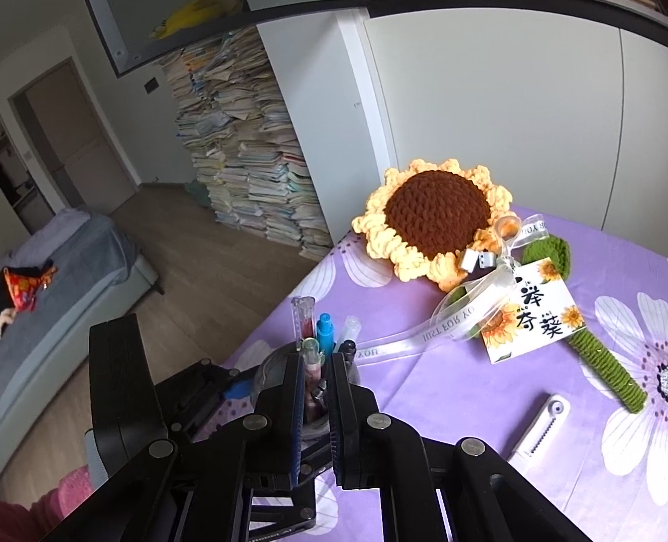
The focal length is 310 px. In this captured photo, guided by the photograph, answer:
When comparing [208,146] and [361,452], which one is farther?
[208,146]

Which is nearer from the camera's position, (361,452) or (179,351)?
(361,452)

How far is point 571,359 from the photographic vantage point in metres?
0.23

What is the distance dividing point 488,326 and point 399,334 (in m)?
0.10

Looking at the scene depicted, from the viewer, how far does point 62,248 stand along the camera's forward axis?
1.20 metres

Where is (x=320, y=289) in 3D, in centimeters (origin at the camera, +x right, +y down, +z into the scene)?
(-1.8, 2.3, 39.0)

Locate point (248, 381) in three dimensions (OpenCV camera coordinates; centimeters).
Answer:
(-6.2, 8.1, 20.8)

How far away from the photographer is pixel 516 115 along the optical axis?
1.544 ft

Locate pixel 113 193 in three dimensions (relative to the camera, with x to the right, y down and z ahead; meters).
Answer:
(-2.645, -0.974, 2.947)

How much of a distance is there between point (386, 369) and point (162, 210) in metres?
2.56

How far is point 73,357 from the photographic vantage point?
1.02 m

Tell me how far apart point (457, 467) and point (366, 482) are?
0.02 meters

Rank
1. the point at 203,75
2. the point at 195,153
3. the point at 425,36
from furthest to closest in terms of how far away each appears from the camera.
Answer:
the point at 195,153
the point at 203,75
the point at 425,36

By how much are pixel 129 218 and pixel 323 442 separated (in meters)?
3.10

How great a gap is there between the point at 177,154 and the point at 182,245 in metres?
1.00

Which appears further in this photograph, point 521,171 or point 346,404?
point 521,171

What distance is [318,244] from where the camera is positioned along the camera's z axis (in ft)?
4.04

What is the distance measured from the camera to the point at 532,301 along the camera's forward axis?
259 millimetres

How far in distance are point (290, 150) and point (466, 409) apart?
0.95m

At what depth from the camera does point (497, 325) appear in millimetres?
260

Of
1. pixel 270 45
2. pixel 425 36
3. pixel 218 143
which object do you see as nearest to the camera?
pixel 425 36

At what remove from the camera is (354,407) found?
0.277 ft

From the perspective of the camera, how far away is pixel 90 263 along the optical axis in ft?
3.39
